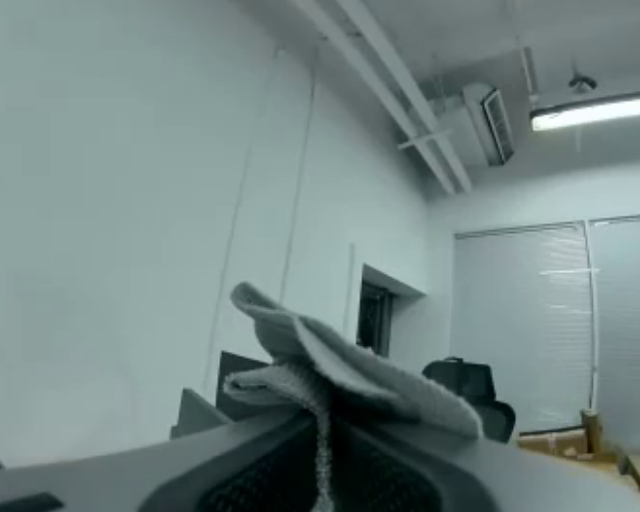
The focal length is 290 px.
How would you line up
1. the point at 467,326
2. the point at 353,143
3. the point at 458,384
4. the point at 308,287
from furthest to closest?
1. the point at 467,326
2. the point at 353,143
3. the point at 308,287
4. the point at 458,384

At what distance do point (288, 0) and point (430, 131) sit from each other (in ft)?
4.445

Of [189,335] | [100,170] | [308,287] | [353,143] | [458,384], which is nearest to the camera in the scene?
[100,170]

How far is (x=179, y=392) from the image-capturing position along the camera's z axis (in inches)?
37.35

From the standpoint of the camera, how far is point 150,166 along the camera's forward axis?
954mm

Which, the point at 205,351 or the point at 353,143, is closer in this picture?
the point at 205,351

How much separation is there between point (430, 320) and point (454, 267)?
544mm

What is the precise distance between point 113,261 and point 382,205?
1803mm

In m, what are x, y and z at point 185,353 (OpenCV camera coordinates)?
(-0.488, 0.351, 0.987)

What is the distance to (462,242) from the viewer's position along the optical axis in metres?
2.674

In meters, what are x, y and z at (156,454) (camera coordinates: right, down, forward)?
(-0.044, 0.053, 0.064)

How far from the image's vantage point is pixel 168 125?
1.011 metres

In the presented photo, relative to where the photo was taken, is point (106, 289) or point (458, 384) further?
point (458, 384)

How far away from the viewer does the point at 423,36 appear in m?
1.985

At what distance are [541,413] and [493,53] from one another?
293.5 cm

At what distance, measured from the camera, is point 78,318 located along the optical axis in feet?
2.422

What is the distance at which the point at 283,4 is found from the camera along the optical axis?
1.566m

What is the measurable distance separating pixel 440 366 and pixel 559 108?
1.874 m

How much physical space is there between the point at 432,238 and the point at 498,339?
114.9cm

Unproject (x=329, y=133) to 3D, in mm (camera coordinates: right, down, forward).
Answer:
(60, -764, 1770)

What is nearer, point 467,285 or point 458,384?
point 458,384

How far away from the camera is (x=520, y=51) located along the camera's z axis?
70.94 inches

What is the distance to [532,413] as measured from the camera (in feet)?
6.102
